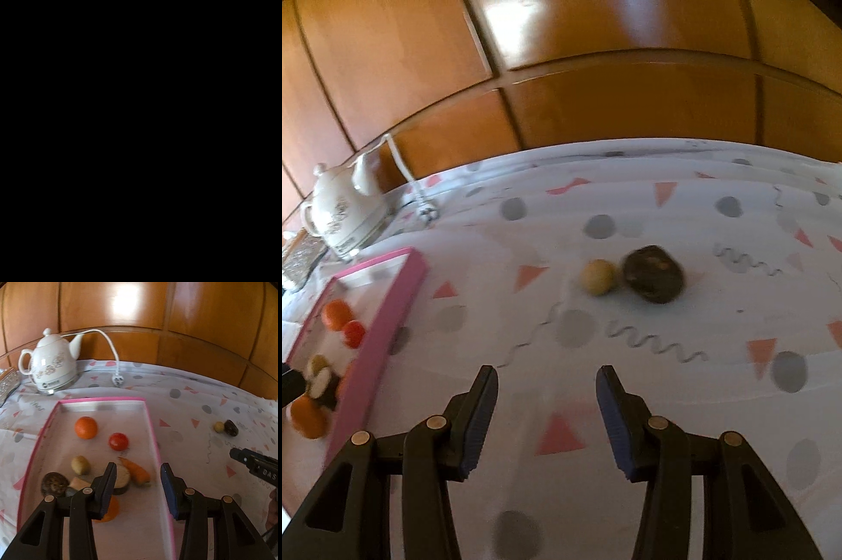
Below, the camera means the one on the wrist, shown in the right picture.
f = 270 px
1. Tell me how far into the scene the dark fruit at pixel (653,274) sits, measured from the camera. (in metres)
0.168 metres from the camera.
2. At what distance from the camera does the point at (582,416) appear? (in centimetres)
About 13.4 centimetres from the camera.
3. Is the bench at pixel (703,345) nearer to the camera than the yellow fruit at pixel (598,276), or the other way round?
The bench is in front.
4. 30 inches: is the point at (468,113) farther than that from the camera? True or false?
False.
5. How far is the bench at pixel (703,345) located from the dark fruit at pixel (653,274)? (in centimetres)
approx 5.7 centimetres
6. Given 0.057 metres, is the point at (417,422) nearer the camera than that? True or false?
False.
